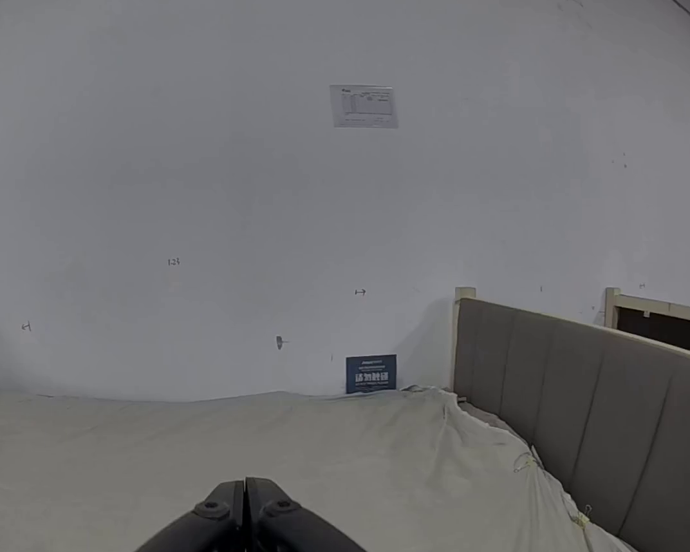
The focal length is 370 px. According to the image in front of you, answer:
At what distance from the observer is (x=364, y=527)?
49.7 cm

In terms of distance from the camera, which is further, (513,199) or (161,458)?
(513,199)

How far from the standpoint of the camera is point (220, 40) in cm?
110.4

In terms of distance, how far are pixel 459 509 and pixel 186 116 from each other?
131.2cm

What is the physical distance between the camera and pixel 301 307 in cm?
117.4

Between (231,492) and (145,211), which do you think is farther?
(145,211)

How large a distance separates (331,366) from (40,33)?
182.0cm

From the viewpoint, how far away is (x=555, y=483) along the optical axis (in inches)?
21.27

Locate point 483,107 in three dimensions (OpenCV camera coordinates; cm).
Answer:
(55.1, -63.6, 127.2)

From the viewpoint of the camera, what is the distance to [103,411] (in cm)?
87.8

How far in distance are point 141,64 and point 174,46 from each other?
13.6cm

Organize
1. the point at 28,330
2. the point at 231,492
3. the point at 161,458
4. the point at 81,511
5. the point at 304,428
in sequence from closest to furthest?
the point at 231,492, the point at 81,511, the point at 161,458, the point at 304,428, the point at 28,330

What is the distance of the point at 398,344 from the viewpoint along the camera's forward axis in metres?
1.23

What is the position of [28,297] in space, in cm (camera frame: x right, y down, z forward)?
(-115.0, 4.4, 99.4)

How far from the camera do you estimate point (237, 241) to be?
44.61 inches

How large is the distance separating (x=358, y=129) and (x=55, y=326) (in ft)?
4.22

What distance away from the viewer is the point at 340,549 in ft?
0.20

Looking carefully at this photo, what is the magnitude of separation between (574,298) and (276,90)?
1373 mm

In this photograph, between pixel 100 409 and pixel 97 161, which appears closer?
pixel 100 409

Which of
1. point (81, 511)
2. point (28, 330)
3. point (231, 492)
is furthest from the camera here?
point (28, 330)

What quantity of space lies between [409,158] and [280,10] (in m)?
0.72

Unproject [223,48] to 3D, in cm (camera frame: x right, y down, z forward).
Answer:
(-37.4, -82.5, 110.7)

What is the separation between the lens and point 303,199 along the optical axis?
1168 millimetres
